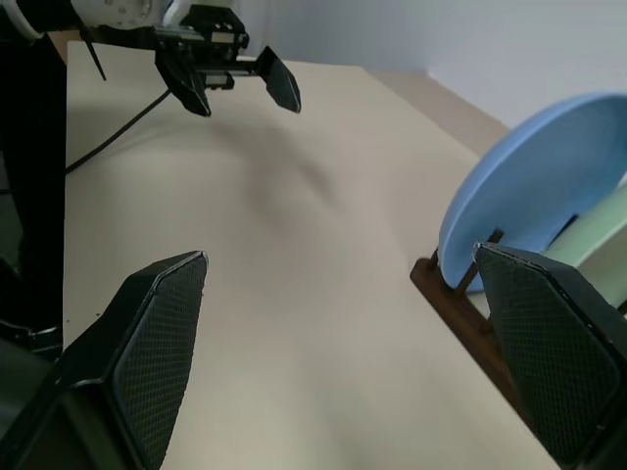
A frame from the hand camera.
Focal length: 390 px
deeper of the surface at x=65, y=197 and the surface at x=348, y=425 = surface at x=65, y=197
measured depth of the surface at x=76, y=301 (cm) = 28
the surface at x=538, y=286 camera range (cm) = 8
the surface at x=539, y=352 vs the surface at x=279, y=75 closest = surface at x=539, y=352
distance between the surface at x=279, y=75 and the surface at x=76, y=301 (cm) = 25
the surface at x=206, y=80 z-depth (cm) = 35
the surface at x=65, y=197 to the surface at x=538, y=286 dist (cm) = 40
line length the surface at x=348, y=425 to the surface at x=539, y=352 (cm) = 20
